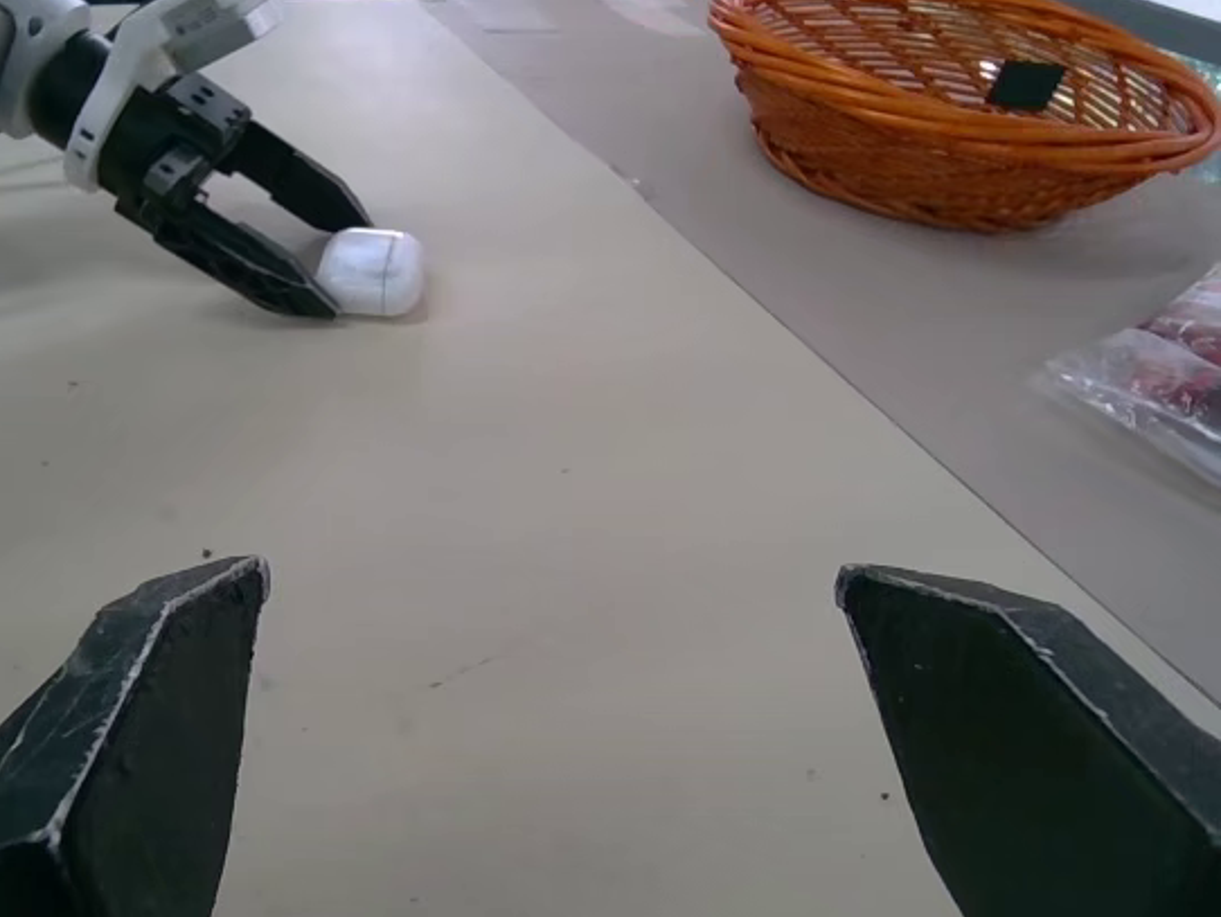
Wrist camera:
Q: Set the gripper width for the earbud: how wide is it? In cm, please. Return JSON.
A: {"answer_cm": 4.4}
